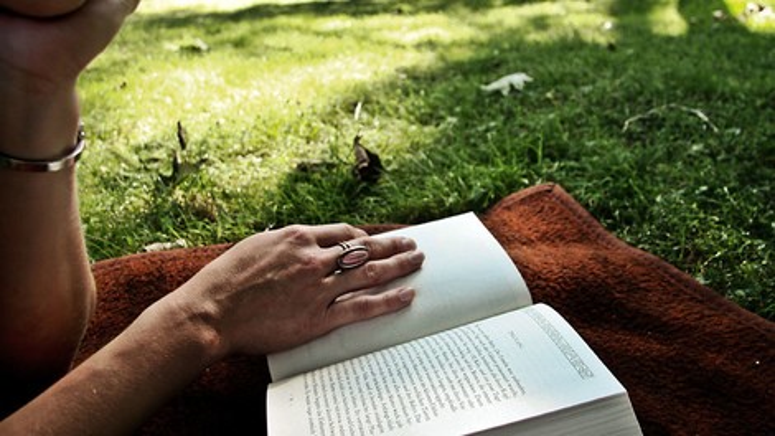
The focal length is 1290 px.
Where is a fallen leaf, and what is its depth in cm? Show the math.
Pixel: (508, 83)
Opposite edges: (483, 90), (531, 78)
Apparent span = sqrt((531 - 483)^2 + (90 - 78)^2) = 49 px
Actual span: about 9.0 cm
Depth = focal length * actual span / apparent span = 1290 * 9.0 / 49 = 236.9 cm
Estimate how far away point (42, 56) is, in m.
1.203
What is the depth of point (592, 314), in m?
1.479
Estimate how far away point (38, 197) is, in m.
1.282
